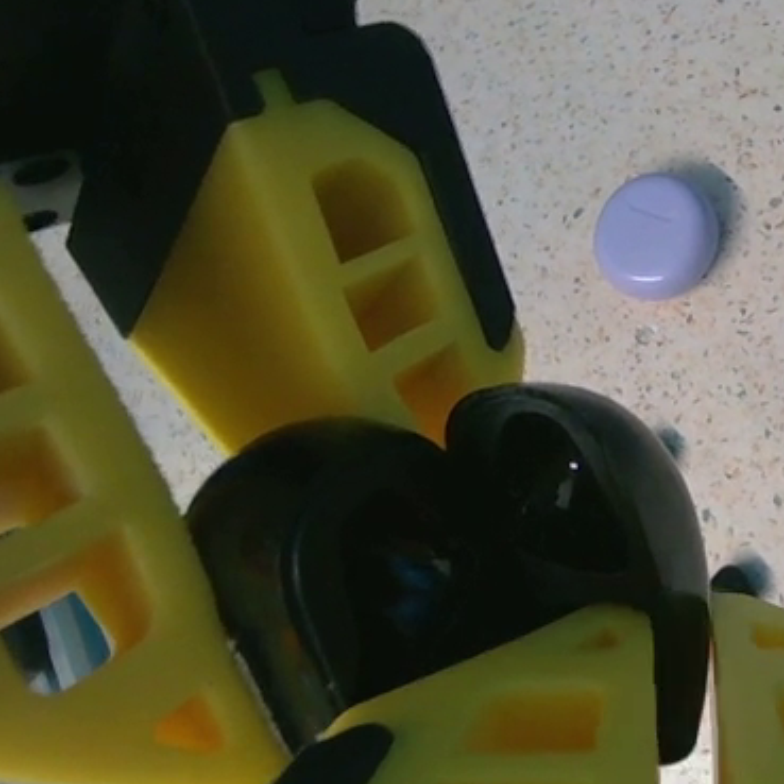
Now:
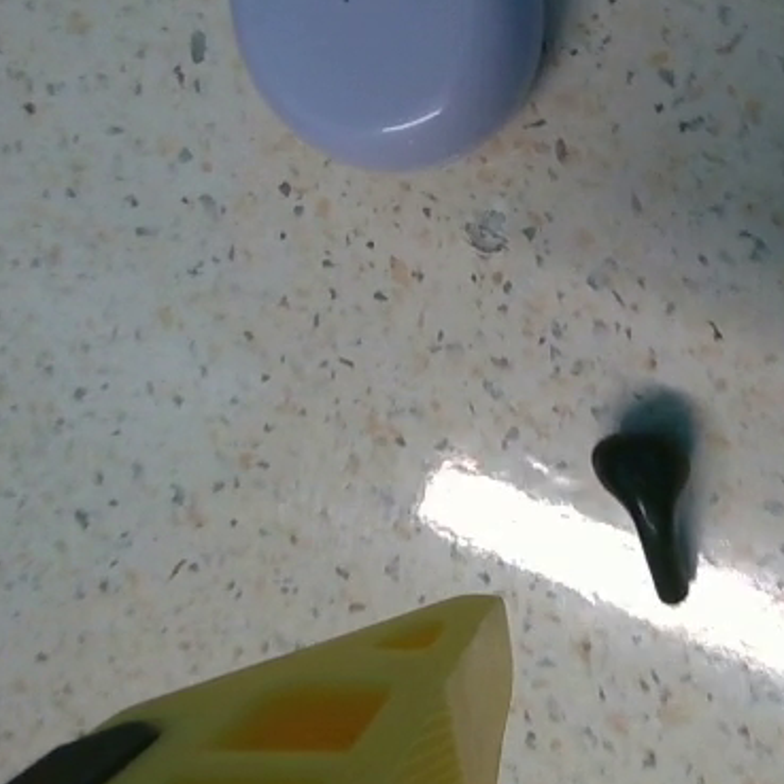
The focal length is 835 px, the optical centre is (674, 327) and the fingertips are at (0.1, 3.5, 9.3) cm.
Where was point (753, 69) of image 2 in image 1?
[775, 324]
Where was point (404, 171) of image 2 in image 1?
[628, 296]
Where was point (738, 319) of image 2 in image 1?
[721, 417]
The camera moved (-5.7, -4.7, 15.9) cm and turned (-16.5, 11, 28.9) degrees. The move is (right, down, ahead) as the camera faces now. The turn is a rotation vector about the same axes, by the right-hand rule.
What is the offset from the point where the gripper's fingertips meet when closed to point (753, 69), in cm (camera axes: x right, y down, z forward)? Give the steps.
In image 1: (775, 324)
Lens distortion: small
Without the rotation = (775, 324) rotated by (16.5, -11, -28.9) degrees = (544, 76)
Shift in x = 544 - 753 = -209 px
Pixels from centre = 544 - 674 = -130 px
Depth = (focal length × move right - pixels from centre × move ahead) / shift = (835 × (-5.7) - (-130) × 15.9) / (-209) = (-4759.5 - (-2067)) / (-209) = -2692.5 / (-209) = 12.9 cm
Right of the camera = (x - centre x) × depth / focal length = (753 - 674) × 12.9 / 835 = 1.2 cm
Down from the camera = (y - centre y) × depth / focal length = (69 - 327) × 12.9 / 835 = -4.0 cm
From the fingertips = (right, down, depth) - fingertips = (1.2, -4.0, 12.9) - (0.1, 3.5, 9.3) = (1.1, -7.5, 3.6) cm
Would closing now pinch that exact spot? no
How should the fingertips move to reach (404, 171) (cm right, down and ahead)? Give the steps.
In image 1: (628, 296)
Lens distortion: small
Without the rotation = (628, 296) rotated by (16.5, -11, -28.9) degrees = (390, 122)
Shift in y = 122 - 171 = -49 px
Pixels from centre = 122 - 327 = -205 px
Depth = (focal length × move down - pixels from centre × move ahead) / shift = (835 × (-4.7) - (-205) × 15.9) / (-49) = (-3924.5 - (-3259.5)) / (-49) = -665 / (-49) = 13.6 cm
Right of the camera = (x - centre x) × depth / focal length = (404 - 674) × 13.6 / 835 = -4.4 cm
Down from the camera = (y - centre y) × depth / focal length = (171 - 327) × 13.6 / 835 = -2.5 cm
From the fingertips = (right, down, depth) - fingertips = (-4.4, -2.5, 13.6) - (0.1, 3.5, 9.3) = (-4.5, -6.0, 4.3) cm
Would closing now pinch that exact spot? no
